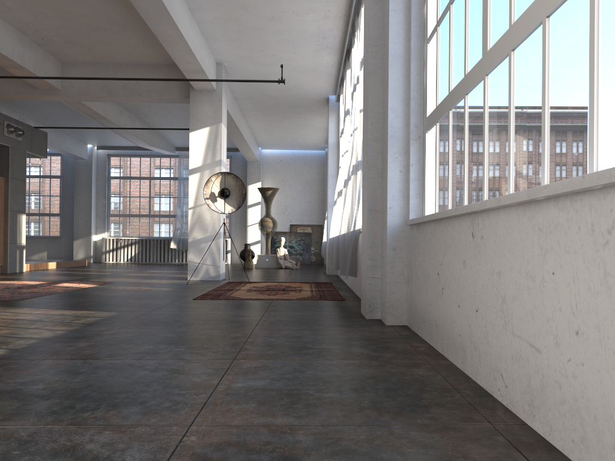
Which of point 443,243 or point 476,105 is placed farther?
point 443,243

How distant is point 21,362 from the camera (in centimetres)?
290

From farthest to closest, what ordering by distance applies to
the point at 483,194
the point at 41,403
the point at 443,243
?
the point at 443,243 > the point at 483,194 > the point at 41,403

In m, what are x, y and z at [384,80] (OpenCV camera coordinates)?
(0.47, -1.43, 4.69)

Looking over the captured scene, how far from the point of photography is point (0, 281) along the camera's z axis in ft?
28.8

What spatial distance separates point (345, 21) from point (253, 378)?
259 inches

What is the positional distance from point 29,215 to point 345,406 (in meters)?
19.2

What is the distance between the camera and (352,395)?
7.61 ft

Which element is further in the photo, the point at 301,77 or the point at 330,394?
the point at 301,77

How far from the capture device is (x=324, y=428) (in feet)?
6.23

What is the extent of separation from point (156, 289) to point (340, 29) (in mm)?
4778

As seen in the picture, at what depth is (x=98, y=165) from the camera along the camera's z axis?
18.4 metres

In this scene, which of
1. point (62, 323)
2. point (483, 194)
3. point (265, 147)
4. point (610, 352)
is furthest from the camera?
point (265, 147)

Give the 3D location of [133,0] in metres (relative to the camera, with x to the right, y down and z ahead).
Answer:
(-2.28, -2.79, 6.16)

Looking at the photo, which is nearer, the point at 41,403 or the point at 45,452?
the point at 45,452

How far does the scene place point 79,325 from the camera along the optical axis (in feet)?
13.9

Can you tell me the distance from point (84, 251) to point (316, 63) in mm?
12124

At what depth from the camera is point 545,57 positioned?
2091 mm

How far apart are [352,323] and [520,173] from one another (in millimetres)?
2418

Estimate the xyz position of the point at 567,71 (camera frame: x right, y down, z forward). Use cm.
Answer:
(86, -62, 193)

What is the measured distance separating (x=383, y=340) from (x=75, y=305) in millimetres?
3608

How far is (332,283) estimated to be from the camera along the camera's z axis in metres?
9.12

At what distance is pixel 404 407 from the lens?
2.16m
